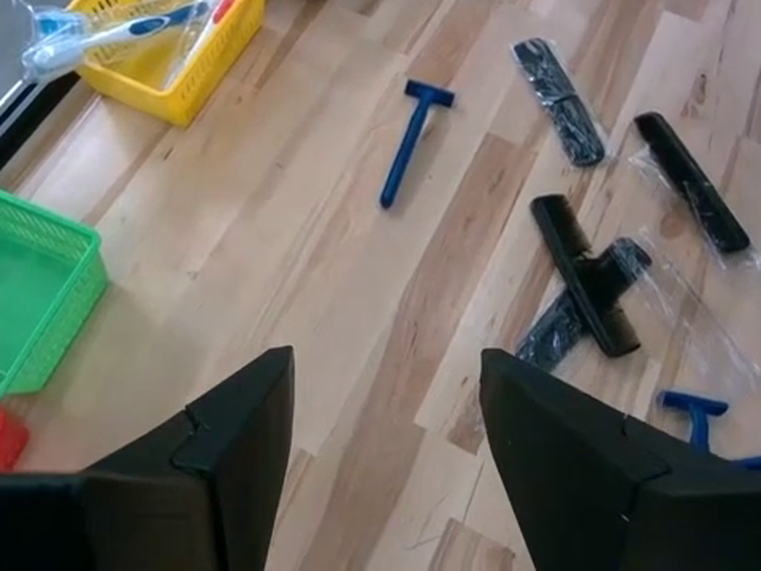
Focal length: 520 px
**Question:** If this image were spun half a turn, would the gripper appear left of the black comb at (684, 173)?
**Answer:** no

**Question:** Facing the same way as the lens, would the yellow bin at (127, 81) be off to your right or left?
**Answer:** left

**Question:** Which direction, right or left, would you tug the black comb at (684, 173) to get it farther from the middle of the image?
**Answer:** right

